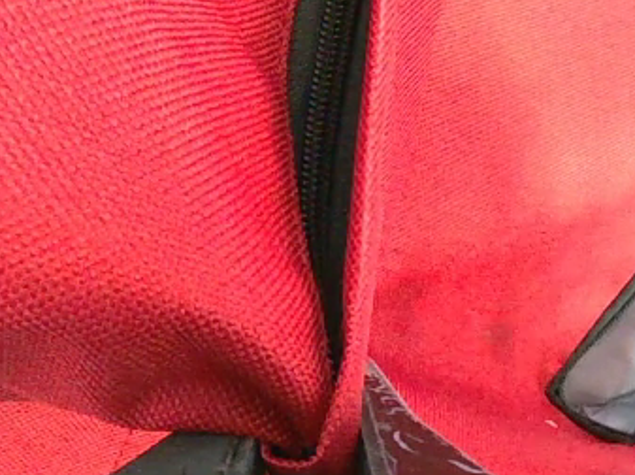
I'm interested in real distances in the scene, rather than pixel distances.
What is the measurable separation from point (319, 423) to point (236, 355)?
17 millimetres

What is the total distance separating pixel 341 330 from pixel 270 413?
0.069ft

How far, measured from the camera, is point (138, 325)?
0.359ft

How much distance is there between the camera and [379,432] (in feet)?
0.324

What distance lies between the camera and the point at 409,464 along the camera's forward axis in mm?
87

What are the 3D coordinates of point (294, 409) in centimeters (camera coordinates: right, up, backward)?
(-0.3, -2.7, -11.2)

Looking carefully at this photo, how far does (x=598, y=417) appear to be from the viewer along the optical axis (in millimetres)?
261

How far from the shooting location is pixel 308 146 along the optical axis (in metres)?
0.139

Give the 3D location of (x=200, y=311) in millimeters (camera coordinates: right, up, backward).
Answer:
(-18, -11, -111)

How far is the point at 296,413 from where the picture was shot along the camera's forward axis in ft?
0.368

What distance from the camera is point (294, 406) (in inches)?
4.41

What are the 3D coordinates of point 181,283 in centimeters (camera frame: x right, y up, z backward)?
(-2.0, -0.7, -11.0)

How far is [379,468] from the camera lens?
0.088 m

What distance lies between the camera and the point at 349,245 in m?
0.131
